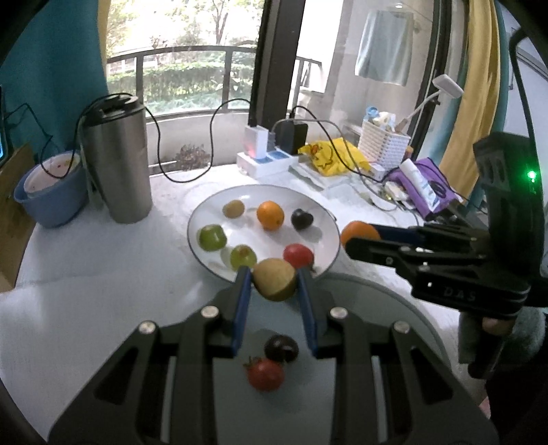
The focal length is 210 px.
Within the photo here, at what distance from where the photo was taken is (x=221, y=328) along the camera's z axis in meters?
0.073

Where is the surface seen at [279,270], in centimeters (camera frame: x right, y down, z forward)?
(0.5, 2.8, 11.6)

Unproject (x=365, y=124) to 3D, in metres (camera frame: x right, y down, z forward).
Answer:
(0.227, -0.233, 0.436)

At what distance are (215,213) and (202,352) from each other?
0.226m

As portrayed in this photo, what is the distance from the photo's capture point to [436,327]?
0.176 m

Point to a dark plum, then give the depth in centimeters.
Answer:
[281, 348], 14.1 centimeters

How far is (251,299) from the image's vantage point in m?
0.198

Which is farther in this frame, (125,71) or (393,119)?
(393,119)

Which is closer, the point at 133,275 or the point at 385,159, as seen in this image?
the point at 133,275

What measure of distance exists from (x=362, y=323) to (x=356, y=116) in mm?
820

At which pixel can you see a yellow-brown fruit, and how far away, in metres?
(274, 279), 0.113 metres

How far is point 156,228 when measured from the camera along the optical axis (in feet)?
0.829

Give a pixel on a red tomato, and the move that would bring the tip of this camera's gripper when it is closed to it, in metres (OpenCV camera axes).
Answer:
(266,375), offset (-0.004, 0.077, -0.009)

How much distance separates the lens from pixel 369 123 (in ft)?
1.384

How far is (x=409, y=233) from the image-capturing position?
6.00 inches

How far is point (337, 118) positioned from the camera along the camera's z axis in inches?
25.91

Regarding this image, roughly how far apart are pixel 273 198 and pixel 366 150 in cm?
30.8

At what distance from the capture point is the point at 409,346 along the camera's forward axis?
0.052m

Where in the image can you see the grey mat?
(394,308)

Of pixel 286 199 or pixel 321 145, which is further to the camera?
pixel 321 145

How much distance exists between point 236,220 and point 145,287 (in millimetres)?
144
